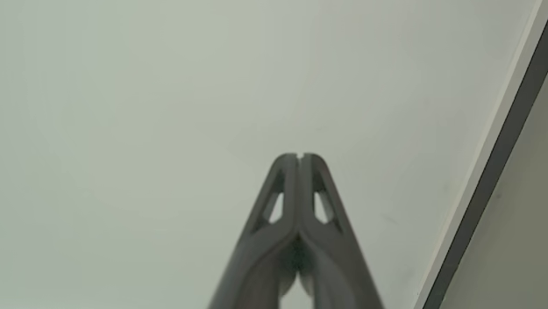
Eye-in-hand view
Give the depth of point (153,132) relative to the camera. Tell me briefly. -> I'd estimate 76.7 centimeters.
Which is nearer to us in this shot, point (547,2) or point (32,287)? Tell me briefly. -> Point (547,2) is the nearer one.
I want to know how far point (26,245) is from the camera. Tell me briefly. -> Maybe 91.7 centimeters.
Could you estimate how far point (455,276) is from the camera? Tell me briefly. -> Estimated at 96.9 centimeters.
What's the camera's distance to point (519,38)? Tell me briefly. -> Approximately 66.5 centimeters.
